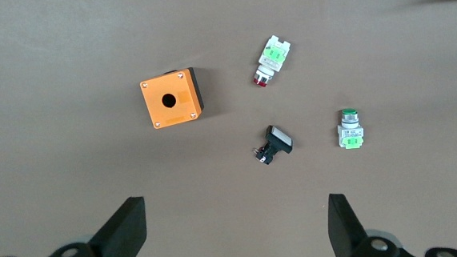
planar gripper move to the orange box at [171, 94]: left by 5 inches; up by 1 inch
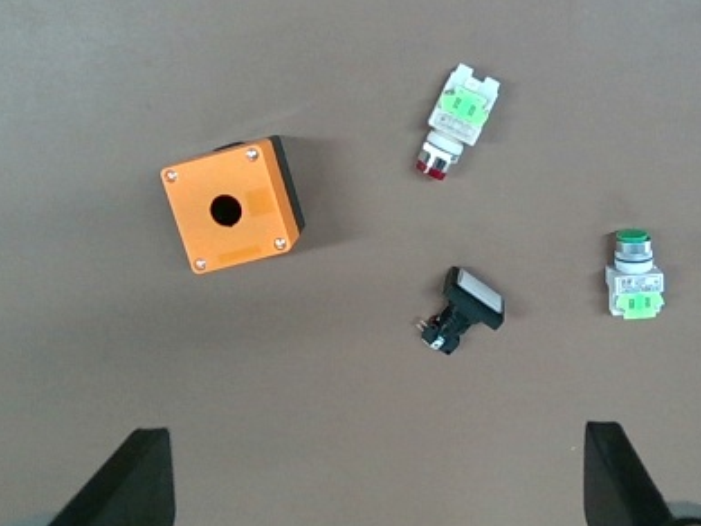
planar gripper move to the orange box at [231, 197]: left by 5 inches; up by 1 inch
